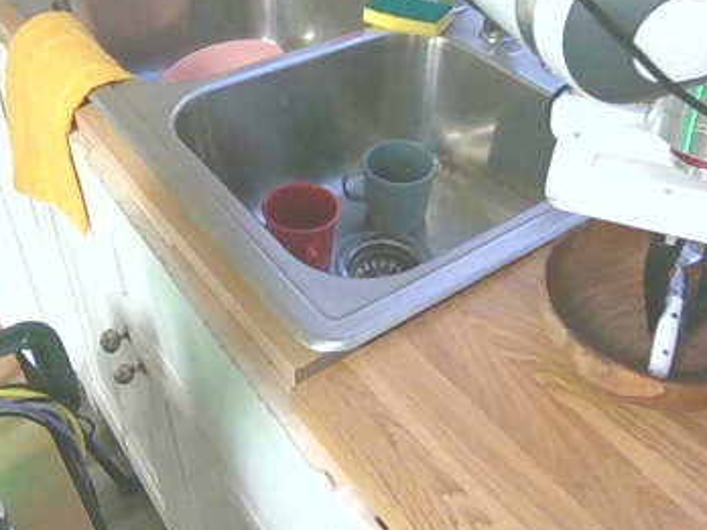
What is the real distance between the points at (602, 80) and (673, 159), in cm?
13.9
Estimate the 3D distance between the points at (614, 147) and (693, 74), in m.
0.13
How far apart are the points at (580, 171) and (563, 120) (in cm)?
3.5
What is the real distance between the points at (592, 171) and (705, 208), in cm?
7.0
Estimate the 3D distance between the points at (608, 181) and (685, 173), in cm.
4.7
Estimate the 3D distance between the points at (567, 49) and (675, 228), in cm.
19.6
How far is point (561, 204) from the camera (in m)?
0.54
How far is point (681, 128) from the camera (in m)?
0.45
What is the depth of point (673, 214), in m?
0.51
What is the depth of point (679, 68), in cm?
37.3
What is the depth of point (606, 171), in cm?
51.2
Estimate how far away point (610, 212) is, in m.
0.53
